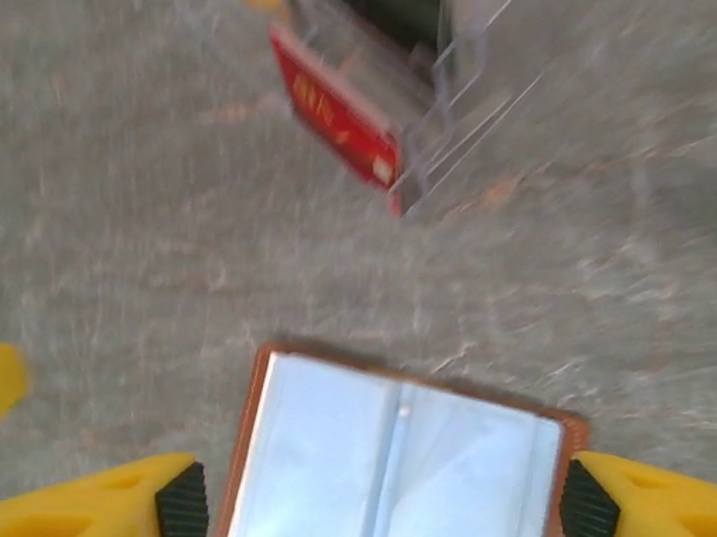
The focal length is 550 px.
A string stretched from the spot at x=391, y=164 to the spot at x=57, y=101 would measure 28 centimeters.
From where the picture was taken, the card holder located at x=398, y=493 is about 24 centimeters away.
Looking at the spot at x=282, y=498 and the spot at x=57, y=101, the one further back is the spot at x=57, y=101.
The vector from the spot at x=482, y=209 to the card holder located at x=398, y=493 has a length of 13 centimeters.
